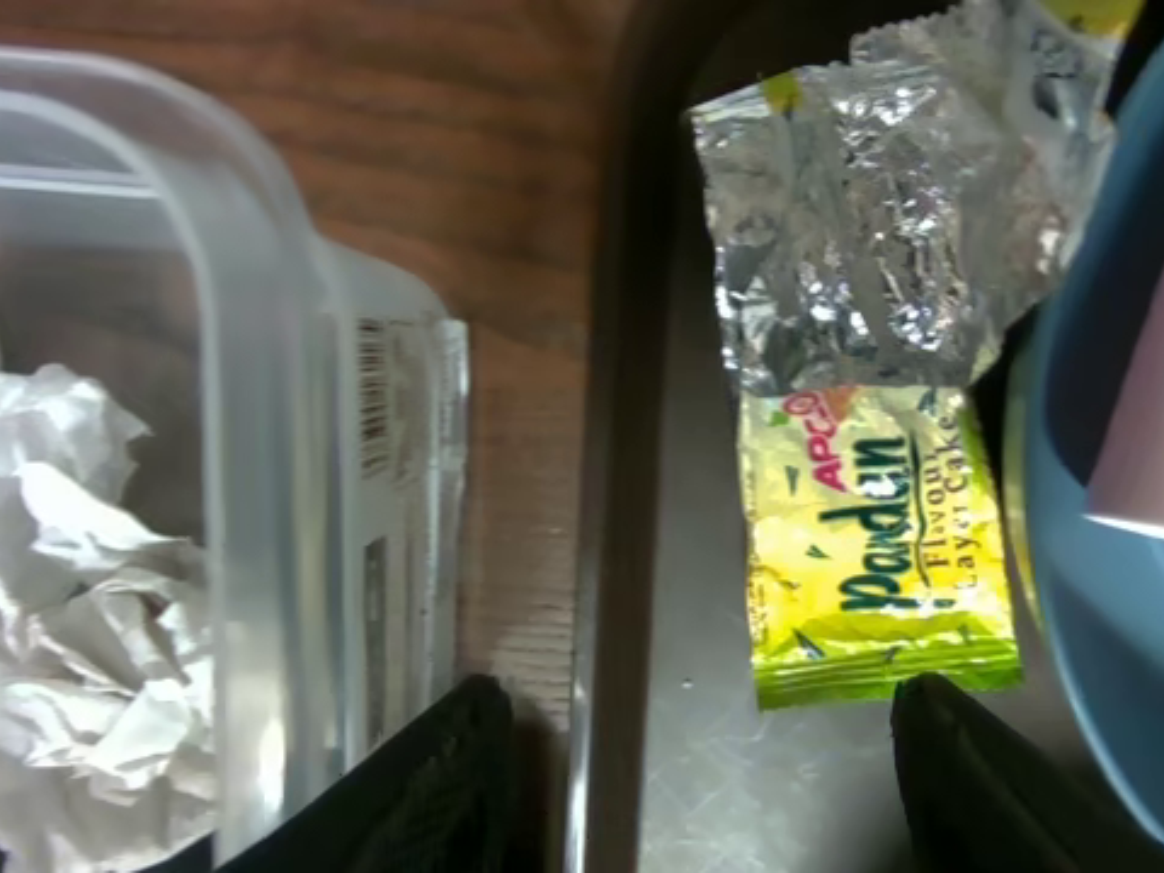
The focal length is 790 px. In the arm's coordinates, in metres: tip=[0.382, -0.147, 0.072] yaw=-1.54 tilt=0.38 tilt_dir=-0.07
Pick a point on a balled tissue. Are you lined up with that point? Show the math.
Balled tissue: pixel (64, 631)
Spot straight below the gripper: (678, 563)
Offset right in the picture ~ -0.103 m
Offset up in the picture ~ -0.003 m
Picture right, in the arm's axes = (cos(yaw), sin(yaw)) = (cos(-1.54), sin(-1.54)) = (0.031, -1.000)
Picture up, in the arm's axes = (-sin(yaw), cos(yaw)) = (1.000, 0.031)
Move = offset right * picture right + offset up * picture up = -0.103 * (0.031, -1.000) + (-0.003) * (1.000, 0.031) = (-0.006, 0.103) m
Goal = tip + move = (0.382, -0.147) + (-0.006, 0.103) = (0.376, -0.044) m
Distance to move = sqrt((-0.006)**2 + 0.103**2) = 0.103 m
Lined up (within 0.02 m)? 0.103 >= 0.02, so no
